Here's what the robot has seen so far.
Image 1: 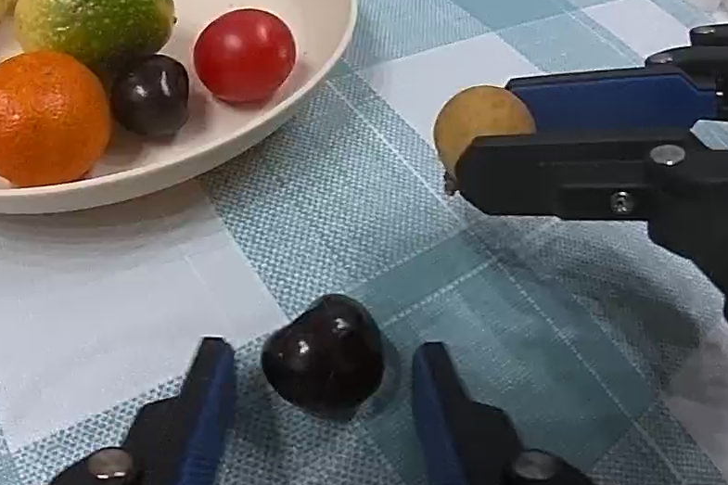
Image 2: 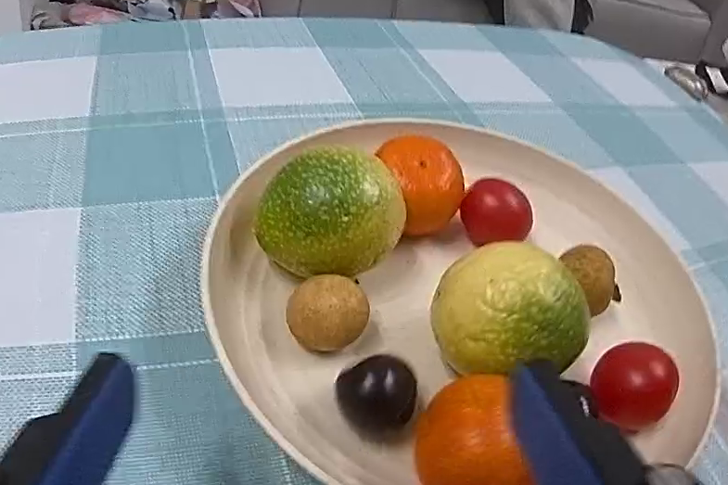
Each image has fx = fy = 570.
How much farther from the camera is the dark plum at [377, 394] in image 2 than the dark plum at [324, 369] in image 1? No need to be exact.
4 centimeters
